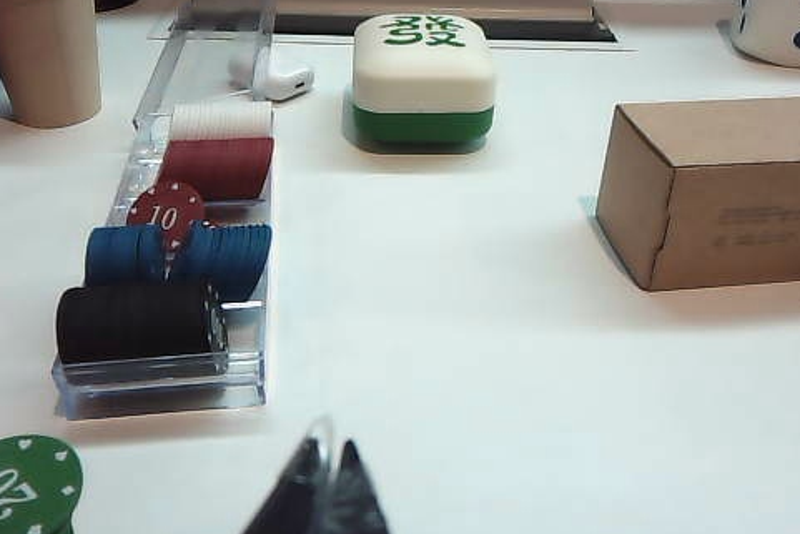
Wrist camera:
estimated depth of the white-and-green case seen at (423,77) (cm): 43.6
width of the white-and-green case seen at (423,77) in scene (cm): 8.4
the paper cup seen at (34,37)-the box seen at (762,192) closer to camera: box
estimated 3D distance, the white-and-green case seen at (423,77) to the box seen at (762,192) (cm): 18.9
